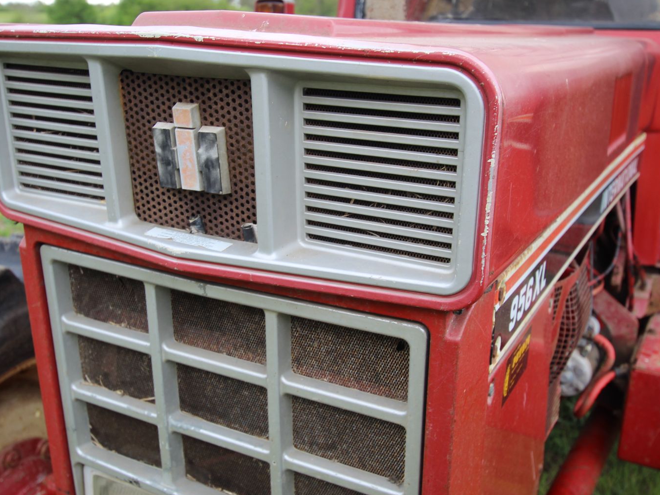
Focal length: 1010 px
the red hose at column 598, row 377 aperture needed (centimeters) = 2.9
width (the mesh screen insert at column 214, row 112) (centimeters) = 14.9
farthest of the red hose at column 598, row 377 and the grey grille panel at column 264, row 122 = red hose
